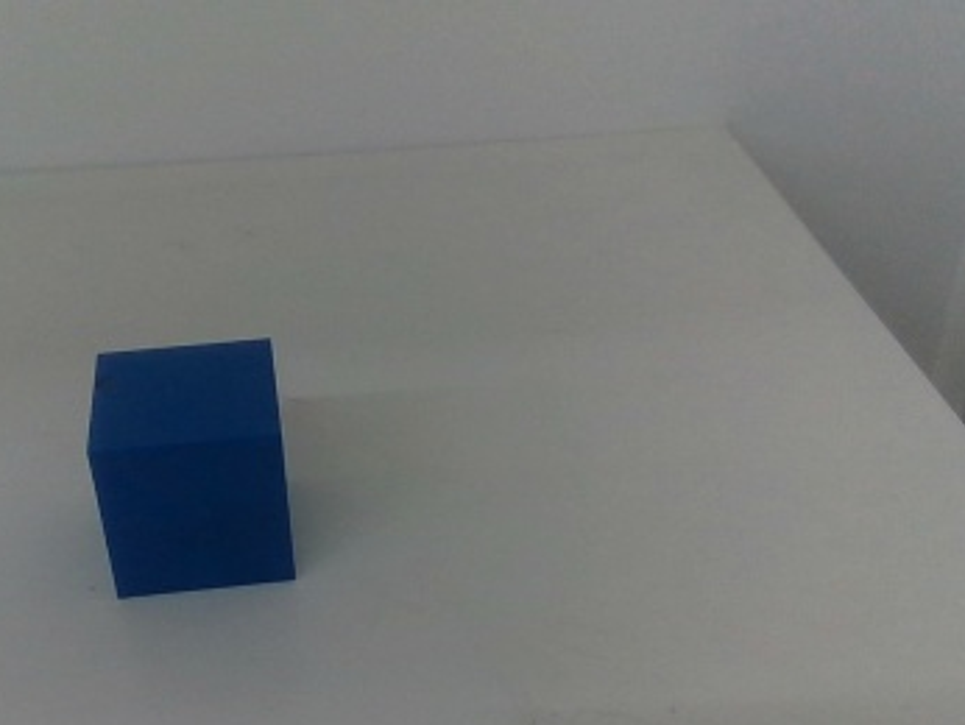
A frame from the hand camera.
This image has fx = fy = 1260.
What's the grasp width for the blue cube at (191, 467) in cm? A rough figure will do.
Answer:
5 centimeters.
